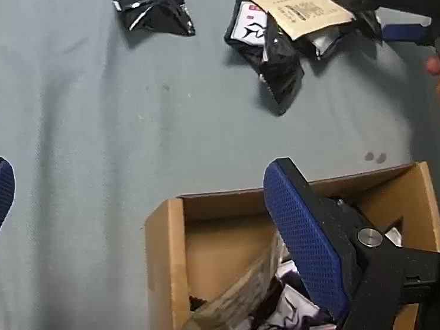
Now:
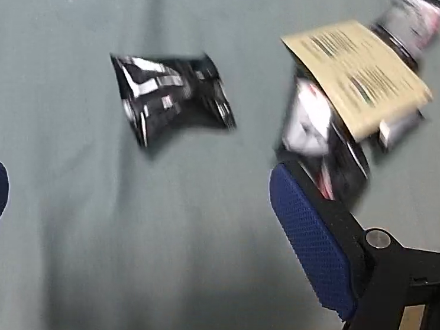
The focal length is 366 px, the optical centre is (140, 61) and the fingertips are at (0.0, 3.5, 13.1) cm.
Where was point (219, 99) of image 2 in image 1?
[184, 15]
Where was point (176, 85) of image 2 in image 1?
out of view
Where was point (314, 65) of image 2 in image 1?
[260, 0]
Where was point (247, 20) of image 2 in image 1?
out of view
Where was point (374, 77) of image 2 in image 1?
[307, 6]
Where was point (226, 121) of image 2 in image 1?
[188, 30]
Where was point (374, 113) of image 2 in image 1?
[304, 24]
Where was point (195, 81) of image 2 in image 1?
out of view
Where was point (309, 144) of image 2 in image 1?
[251, 37]
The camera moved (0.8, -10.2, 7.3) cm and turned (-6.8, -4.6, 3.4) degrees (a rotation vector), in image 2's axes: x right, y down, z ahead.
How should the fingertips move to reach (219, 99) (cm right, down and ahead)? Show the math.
Match in image 1: (184, 15)
Lens distortion: small
With the camera's turn undone = (184, 15) rotated by (6.8, 4.6, -3.4) degrees = (211, -34)
Shift in y = -34 − 99 = -133 px
Pixels from centre = -34 − 61 = -95 px
Depth = (focal length × move down − pixels from centre × move ahead) ÷ shift = (366 × (-10.2) − (-95) × 7.3) ÷ (-133) = (-3733.2 − (-693.5)) ÷ (-133) = -3039.7 ÷ (-133) = 22.9 cm
Right of the camera = (x − centre x) × depth ÷ focal length = (219 − 140) × 22.9 ÷ 366 = 4.9 cm
Down from the camera = (y − centre y) × depth ÷ focal length = (99 − 61) × 22.9 ÷ 366 = 2.4 cm
Offset = (right, down, depth) − fingertips = (4.9, 2.4, 22.9) − (0.0, 3.5, 13.1) = (4.9, -1.1, 9.8) cm
Would closing now pinch that exact spot? no
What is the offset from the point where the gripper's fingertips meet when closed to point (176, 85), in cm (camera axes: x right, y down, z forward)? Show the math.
Match in image 1: out of view, so can't triangulate
Depth ≈ 20.9 cm
Right of the camera = (x − centre x) × depth ÷ focal length = (176 − 140) × 20.9 ÷ 366 = 2.1 cm
Down from the camera = (y − centre y) × depth ÷ focal length = (85 − 61) × 20.9 ÷ 366 = 1.4 cm
Offset = (right, down, depth) − fingertips = (2.1, 1.4, 20.9) − (0.0, 3.5, 13.1) = (2.1, -2.1, 7.8) cm
Would closing now pinch that exact spot? no
